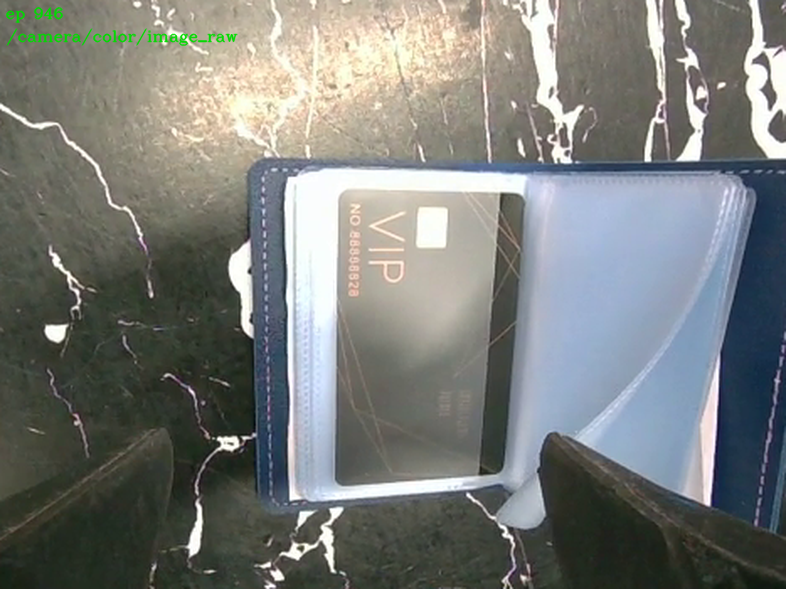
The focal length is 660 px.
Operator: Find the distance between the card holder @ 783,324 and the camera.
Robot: 5.6 inches
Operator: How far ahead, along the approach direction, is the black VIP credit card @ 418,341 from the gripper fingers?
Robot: 1.8 inches
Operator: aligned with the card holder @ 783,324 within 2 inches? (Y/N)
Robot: N
